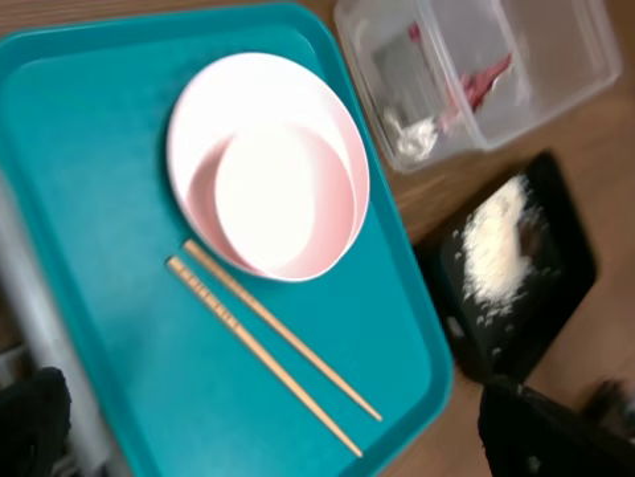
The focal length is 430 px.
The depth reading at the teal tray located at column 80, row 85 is 297 millimeters.
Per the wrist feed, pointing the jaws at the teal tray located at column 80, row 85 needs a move up.
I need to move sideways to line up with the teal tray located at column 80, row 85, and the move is 136 millimeters to the left.
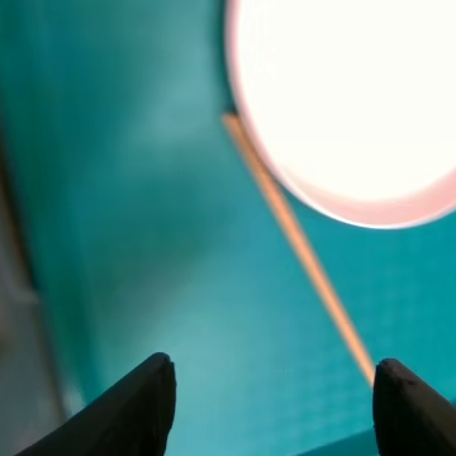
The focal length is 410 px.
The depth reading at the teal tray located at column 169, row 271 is 216 millimeters.
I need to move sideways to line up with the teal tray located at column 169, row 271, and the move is 56 millimeters to the left.
